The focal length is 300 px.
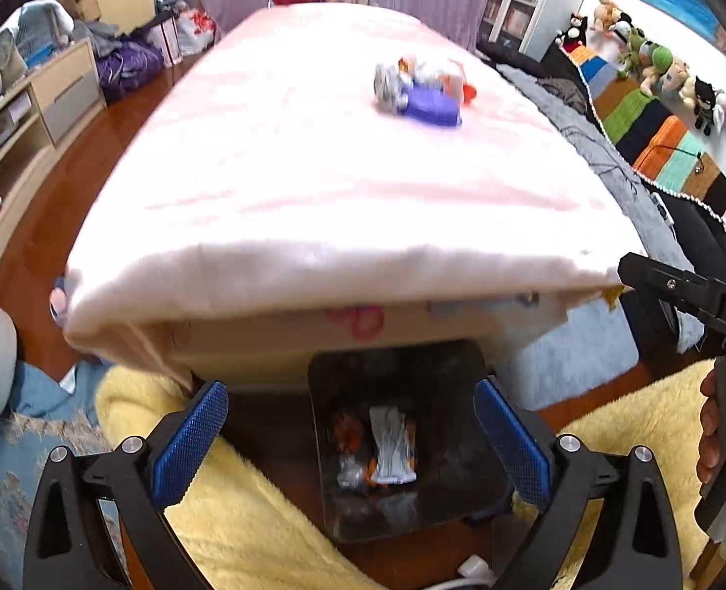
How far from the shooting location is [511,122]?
11.90 inches

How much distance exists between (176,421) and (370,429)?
1.380 ft

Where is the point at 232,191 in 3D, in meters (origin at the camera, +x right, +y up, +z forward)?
(-0.082, 0.066, 0.172)

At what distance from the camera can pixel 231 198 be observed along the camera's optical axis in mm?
168

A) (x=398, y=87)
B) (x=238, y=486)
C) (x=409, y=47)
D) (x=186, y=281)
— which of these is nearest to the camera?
(x=186, y=281)

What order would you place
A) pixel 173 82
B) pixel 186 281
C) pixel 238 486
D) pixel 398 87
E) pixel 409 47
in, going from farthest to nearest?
1. pixel 173 82
2. pixel 409 47
3. pixel 238 486
4. pixel 398 87
5. pixel 186 281

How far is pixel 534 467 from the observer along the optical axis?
0.062 meters

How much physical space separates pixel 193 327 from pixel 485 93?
488mm

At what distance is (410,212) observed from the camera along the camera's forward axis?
0.181 metres

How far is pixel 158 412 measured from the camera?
321 mm

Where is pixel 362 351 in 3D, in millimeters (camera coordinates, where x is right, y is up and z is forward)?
(0, -62, 329)

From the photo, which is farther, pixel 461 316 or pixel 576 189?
pixel 461 316

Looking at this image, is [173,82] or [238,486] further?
[173,82]

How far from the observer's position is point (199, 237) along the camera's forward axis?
0.484 ft

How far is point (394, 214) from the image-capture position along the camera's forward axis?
178 millimetres

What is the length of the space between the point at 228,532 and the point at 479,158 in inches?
18.27

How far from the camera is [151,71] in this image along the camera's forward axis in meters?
1.054

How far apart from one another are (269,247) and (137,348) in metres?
0.189

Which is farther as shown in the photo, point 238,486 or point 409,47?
point 409,47

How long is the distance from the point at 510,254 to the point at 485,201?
0.151 feet

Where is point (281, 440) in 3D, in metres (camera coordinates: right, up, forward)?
(-0.130, -0.236, 0.442)

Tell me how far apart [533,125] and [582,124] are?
115.3cm

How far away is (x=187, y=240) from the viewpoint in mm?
146
